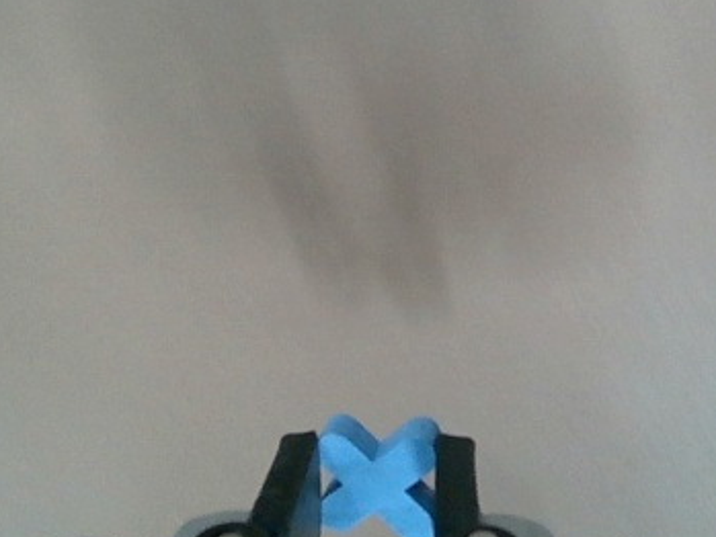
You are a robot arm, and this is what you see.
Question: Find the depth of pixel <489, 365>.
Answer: 21.6 cm

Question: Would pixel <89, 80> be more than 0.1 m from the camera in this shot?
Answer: yes

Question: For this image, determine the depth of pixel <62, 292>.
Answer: 24.3 cm

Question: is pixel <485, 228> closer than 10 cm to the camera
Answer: no

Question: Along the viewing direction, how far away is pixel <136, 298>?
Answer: 23.7 cm

